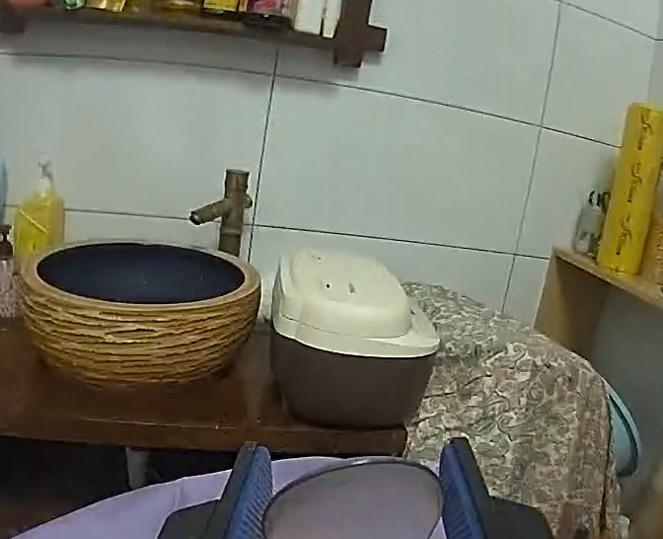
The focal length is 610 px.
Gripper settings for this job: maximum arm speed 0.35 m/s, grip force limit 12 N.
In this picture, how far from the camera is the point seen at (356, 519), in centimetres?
It's roughly 11.9 centimeters from the lens.
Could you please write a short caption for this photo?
A gripper approaches a washroom counter with a round basin and a lidded container.
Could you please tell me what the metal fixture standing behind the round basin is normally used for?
Dispensing water
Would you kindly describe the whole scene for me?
A dark wooden counter against a pale tiled wall holds a round, ridged basin with a dark interior and a container with a cream lid and brown base. A patterned cloth covers something to the right, and shelves hold various bottles and other items. The gripper's jaws are visible at the bottom of the view.
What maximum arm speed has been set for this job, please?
0.35 m/s
